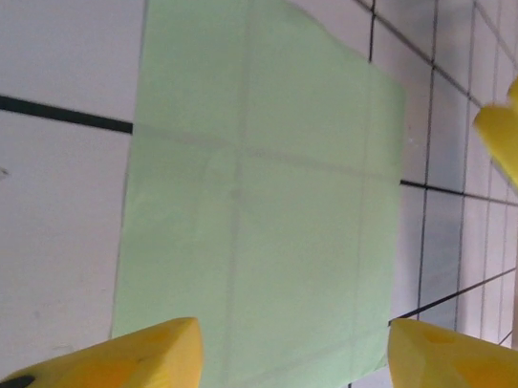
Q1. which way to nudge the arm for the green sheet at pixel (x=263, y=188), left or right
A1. Left.

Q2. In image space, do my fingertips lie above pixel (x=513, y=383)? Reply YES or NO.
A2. YES.

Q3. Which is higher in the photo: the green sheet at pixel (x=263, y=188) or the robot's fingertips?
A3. The green sheet at pixel (x=263, y=188).

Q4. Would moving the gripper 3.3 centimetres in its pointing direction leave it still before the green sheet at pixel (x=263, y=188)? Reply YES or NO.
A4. YES.

